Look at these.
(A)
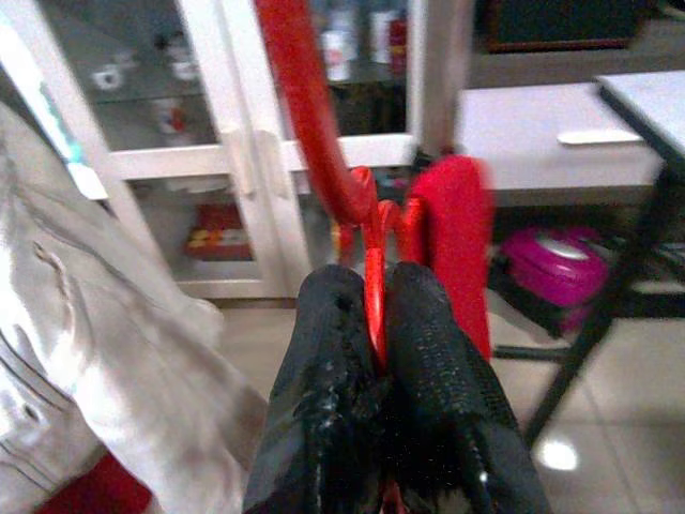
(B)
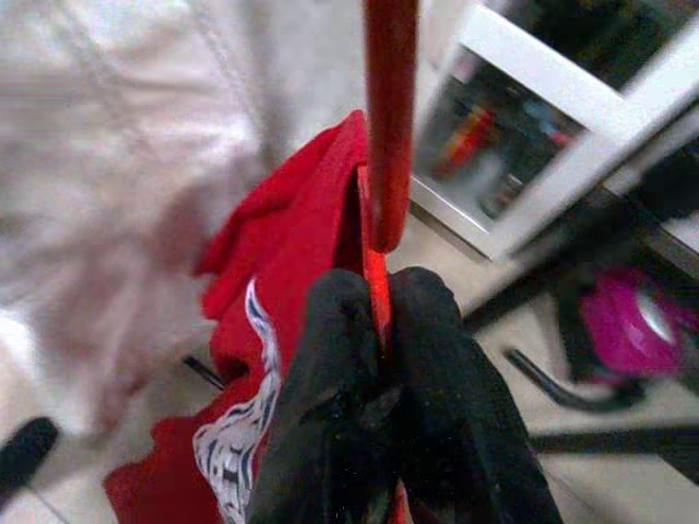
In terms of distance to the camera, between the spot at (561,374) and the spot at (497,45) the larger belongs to the spot at (561,374).
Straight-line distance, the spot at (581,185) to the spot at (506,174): 6.8 inches.
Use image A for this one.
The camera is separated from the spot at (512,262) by 39.7 inches.
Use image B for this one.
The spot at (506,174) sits 35.8 inches from the camera.
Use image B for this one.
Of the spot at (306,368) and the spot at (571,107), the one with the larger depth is the spot at (571,107).
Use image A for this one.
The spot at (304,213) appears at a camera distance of 37.5 inches.
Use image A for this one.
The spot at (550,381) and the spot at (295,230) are 22.5 inches apart.
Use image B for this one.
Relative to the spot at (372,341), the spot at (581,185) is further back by 27.2 inches.
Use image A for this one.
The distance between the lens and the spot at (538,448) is 33.9 inches.
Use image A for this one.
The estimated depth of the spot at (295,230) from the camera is 37.5 inches.
